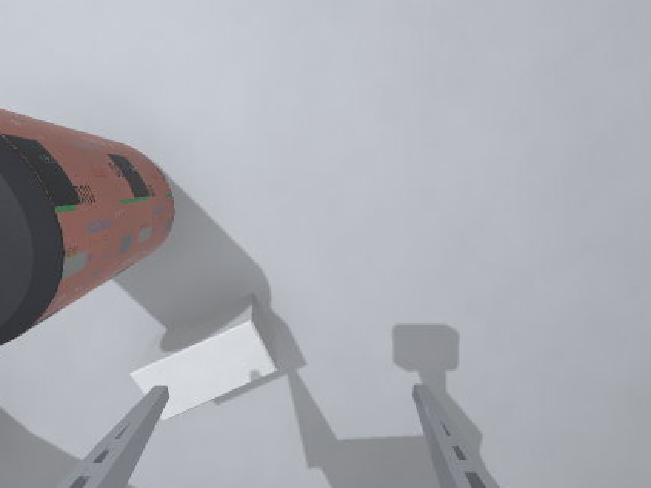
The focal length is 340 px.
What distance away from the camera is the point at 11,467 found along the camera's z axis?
0.678 ft

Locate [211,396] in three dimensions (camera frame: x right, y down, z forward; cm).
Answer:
(-6.1, 8.2, 17.2)

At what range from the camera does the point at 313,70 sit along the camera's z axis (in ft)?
0.664

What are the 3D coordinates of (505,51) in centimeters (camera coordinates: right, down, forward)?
(10.7, -11.1, 21.9)

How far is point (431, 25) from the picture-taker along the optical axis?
210mm

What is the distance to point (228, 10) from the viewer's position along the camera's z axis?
191mm

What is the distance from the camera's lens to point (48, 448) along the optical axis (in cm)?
20.9

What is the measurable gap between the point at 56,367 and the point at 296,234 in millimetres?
170

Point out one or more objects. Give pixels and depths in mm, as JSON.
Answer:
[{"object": "block", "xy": [208, 356], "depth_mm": 168}]

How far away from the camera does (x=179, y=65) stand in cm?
19.1

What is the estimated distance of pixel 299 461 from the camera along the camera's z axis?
0.243 metres

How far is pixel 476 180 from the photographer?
9.04 inches
